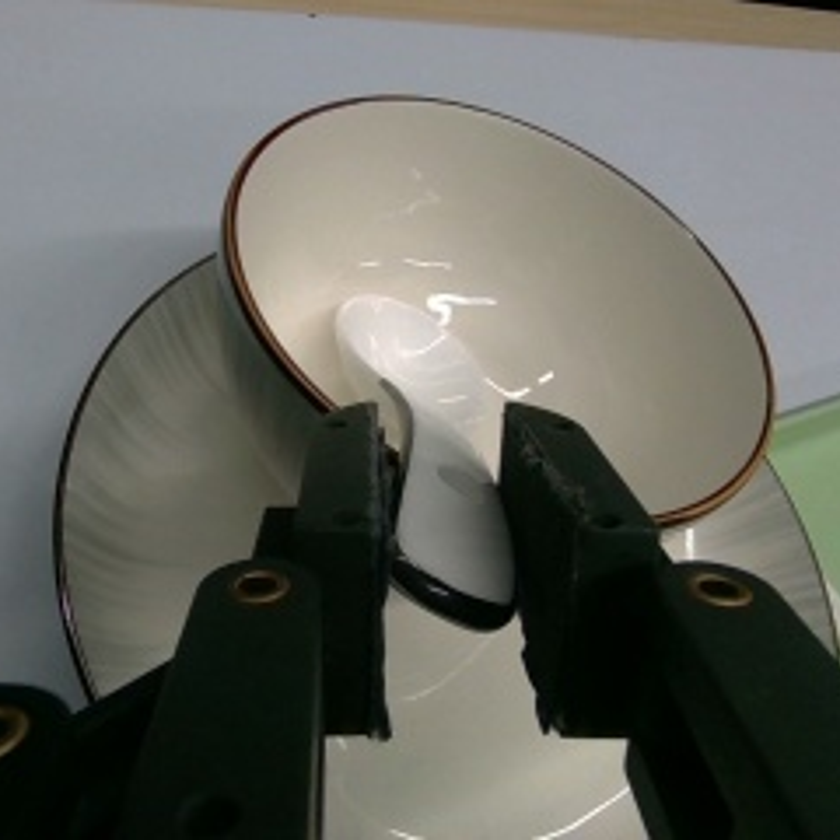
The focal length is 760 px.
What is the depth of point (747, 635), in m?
0.06
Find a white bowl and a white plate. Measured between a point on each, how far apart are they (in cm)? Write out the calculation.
White bowl: pixel (414, 201), depth ≈ 18.3 cm
White plate: pixel (169, 484), depth ≈ 17.0 cm
Difference in the image plane ≈ 8.7 cm
Depth difference = 18.3 − 17.0 = 1.3 cm
Total distance = √(difference in the image plane² + depth difference²) = √(8.7² + 1.3²) = 8.8 cm
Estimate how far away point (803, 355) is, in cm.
30.0
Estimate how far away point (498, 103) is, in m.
0.34
